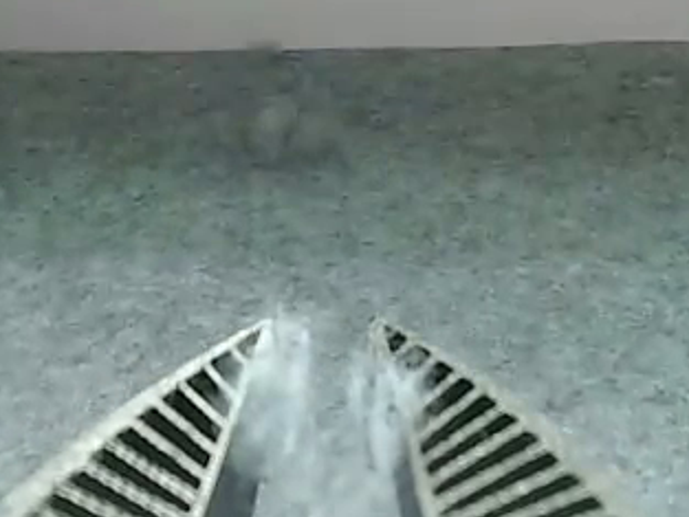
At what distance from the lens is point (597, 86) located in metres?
0.447

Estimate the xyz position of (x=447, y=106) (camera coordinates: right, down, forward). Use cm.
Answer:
(4.6, -6.7, 43.7)

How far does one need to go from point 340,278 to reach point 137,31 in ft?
0.655

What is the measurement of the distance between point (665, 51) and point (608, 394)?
0.756 ft

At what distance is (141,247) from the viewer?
364mm

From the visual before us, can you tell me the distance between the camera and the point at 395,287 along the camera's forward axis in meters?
0.343

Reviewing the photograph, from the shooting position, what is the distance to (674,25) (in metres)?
0.471

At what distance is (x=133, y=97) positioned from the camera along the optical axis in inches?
17.69

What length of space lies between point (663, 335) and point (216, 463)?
241 millimetres

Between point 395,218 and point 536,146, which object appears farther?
point 536,146

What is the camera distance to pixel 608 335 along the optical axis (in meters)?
0.323

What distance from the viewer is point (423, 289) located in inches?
13.47

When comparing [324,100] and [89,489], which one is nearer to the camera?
[89,489]

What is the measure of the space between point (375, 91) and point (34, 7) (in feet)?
0.557

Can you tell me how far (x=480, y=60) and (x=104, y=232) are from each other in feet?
0.661

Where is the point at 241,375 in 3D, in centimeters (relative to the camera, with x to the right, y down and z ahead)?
(-1.3, 1.5, 12.6)

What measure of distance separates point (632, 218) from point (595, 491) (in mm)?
285

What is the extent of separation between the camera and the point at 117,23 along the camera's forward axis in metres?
0.472

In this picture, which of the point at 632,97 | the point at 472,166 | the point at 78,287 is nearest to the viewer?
the point at 78,287

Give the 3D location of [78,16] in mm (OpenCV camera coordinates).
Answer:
(-128, -117, 470)

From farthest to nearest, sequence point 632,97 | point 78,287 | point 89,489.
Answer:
point 632,97 → point 78,287 → point 89,489

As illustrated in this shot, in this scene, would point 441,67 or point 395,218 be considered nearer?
point 395,218

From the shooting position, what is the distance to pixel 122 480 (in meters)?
0.106
